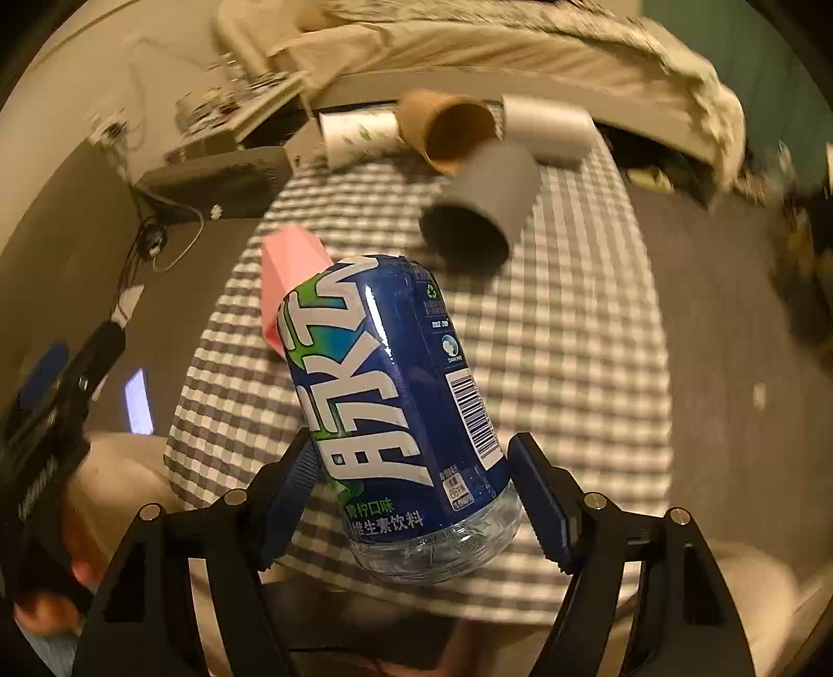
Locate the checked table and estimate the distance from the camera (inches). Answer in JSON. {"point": [572, 364], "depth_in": 8}
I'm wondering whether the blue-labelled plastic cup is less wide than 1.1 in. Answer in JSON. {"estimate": false}
